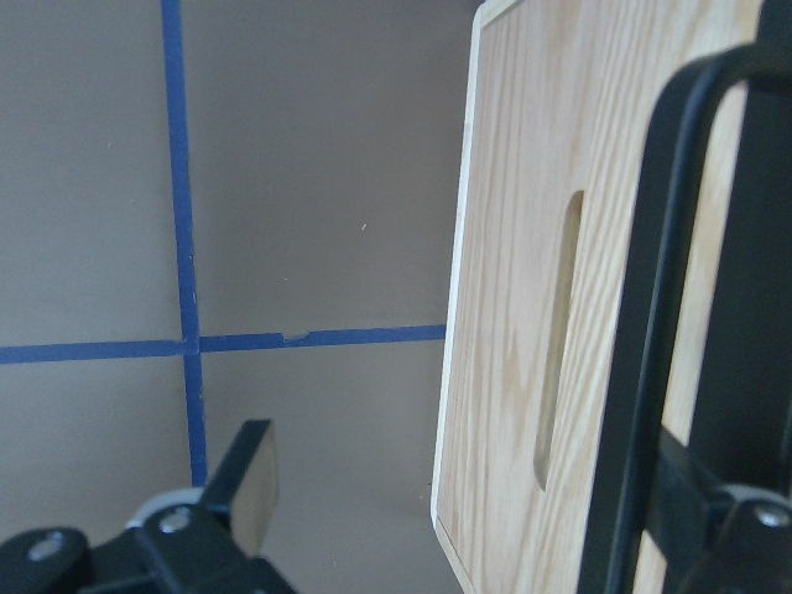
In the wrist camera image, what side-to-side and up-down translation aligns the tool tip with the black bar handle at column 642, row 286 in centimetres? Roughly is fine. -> 4 right; 5 up
